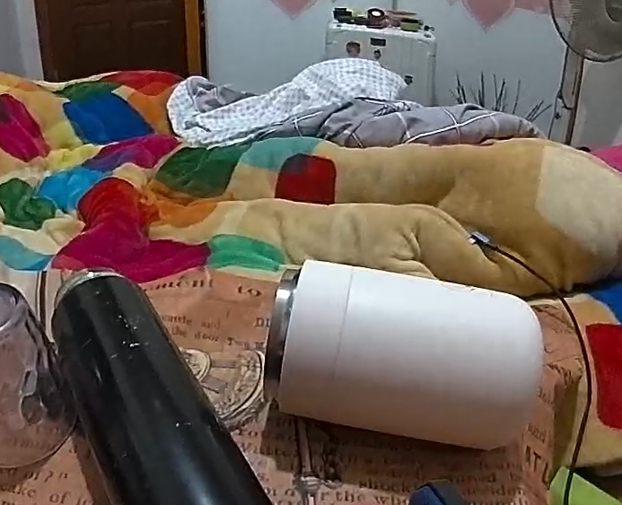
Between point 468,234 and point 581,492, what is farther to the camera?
point 468,234

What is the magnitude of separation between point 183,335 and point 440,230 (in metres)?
0.310

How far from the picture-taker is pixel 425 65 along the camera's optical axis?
1.714 meters

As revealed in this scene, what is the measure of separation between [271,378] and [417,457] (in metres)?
0.095

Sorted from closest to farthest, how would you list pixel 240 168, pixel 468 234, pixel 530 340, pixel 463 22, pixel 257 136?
pixel 530 340 < pixel 468 234 < pixel 240 168 < pixel 257 136 < pixel 463 22

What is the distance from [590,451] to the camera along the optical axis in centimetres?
45.2

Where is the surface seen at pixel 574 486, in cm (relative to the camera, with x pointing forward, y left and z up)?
(41.6, -24.2, -18.7)

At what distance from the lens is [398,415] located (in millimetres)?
263

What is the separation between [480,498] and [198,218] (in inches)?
19.85

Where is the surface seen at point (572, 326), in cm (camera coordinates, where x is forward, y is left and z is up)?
(52.3, -27.2, -6.4)

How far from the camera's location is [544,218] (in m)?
0.591

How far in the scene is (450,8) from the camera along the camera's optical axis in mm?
1940

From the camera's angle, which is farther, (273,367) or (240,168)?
(240,168)

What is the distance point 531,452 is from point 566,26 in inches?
61.89

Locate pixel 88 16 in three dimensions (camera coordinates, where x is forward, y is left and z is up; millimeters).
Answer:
(2492, 1046, 1242)

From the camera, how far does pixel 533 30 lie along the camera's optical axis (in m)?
1.957

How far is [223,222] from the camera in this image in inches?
26.39

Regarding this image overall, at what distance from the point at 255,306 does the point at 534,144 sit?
0.401 metres

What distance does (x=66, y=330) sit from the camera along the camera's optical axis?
27.6 centimetres

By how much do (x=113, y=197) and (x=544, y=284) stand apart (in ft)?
1.715

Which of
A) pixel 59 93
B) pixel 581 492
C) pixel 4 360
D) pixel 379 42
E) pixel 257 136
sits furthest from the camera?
pixel 379 42

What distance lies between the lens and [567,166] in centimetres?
61.4

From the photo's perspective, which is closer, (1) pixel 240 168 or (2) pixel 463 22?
(1) pixel 240 168
